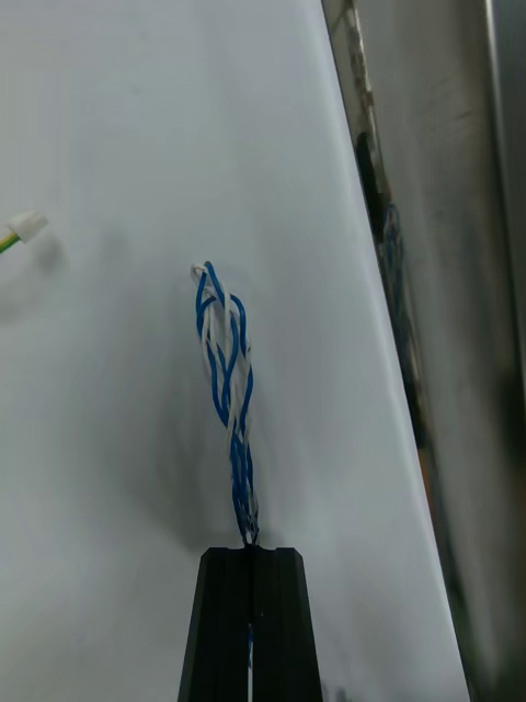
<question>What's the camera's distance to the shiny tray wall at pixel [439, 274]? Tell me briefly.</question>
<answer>8.4 cm from the camera.</answer>
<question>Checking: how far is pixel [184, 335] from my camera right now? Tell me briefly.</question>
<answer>Looks like 9.7 cm.</answer>
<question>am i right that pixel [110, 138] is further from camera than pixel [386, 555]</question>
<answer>no</answer>
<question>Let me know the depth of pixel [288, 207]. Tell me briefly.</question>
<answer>9.3 cm from the camera.</answer>
